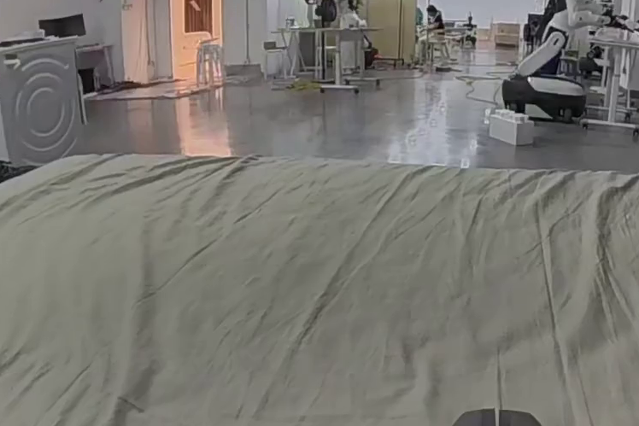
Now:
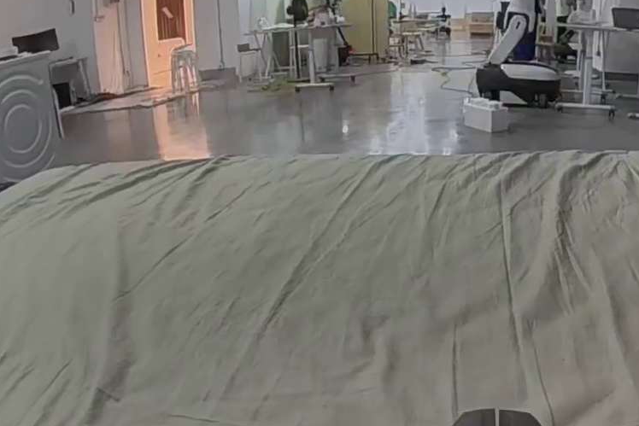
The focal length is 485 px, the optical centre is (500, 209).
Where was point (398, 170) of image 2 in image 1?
[433, 181]
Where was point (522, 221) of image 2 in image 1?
[561, 243]
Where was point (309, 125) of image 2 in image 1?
[331, 127]
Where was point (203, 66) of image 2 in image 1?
[229, 61]
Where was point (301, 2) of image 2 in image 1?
[329, 3]
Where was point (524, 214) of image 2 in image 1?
[563, 236]
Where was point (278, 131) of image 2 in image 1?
[299, 132]
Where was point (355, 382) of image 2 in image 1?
[398, 407]
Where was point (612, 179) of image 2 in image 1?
out of view
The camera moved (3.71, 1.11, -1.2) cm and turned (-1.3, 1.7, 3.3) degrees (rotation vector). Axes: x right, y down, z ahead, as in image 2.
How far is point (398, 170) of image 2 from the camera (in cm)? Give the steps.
In image 1: (433, 181)
Lens distortion: small
With the camera's turn undone = (433, 181) rotated by (1.3, -1.7, -3.3) degrees = (416, 174)
Shift in x = 416 − 398 = 18 px
Pixels from centre = 416 − 500 = -84 px
Depth = (focal length × move right − pixels from centre × move ahead) / shift = (485 × 3.71 − (-84) × (-1.2)) / 18 = (1799.35 − 100.8) / 18 = 1698.55 / 18 = 94.4 cm
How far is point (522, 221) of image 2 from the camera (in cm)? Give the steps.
In image 1: (561, 243)
Lens distortion: small
With the camera's turn undone = (561, 243) rotated by (1.3, -1.7, -3.3) degrees = (548, 229)
Shift in x = 548 − 522 = 26 px
Pixels from centre = 548 − 500 = 48 px
Depth = (focal length × move right − pixels from centre × move ahead) / shift = (485 × 3.71 − 48 × (-1.2)) / 26 = (1799.35 − (-57.6)) / 26 = 1856.95 / 26 = 71.4 cm
